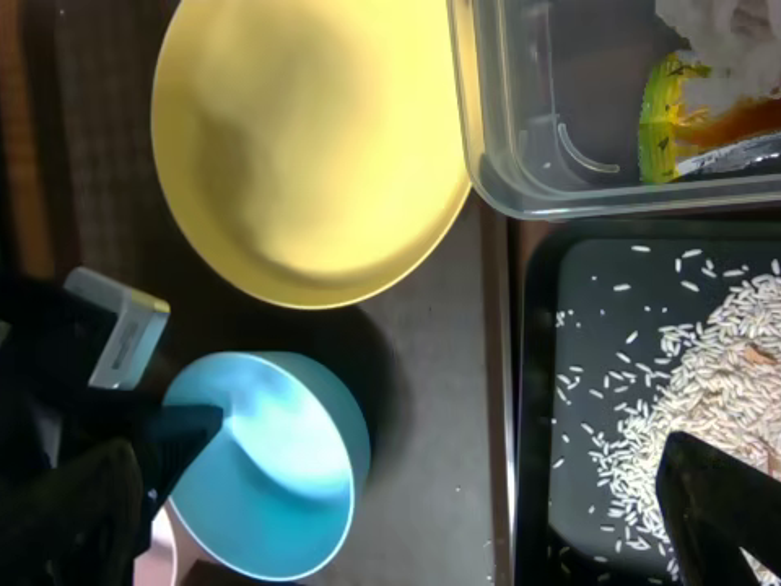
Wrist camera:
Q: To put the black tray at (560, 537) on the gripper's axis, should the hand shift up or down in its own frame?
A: Down
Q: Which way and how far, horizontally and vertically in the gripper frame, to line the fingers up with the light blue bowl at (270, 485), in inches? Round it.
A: Left 3 inches, down 6 inches
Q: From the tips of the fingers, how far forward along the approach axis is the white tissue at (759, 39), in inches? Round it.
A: 4 inches
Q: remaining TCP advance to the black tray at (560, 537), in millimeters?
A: 111 millimeters
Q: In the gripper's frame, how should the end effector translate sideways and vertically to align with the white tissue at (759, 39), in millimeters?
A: Right 114 millimeters, up 75 millimeters
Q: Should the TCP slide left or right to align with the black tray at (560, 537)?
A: Right
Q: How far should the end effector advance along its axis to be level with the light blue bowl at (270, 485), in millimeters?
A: 163 millimeters
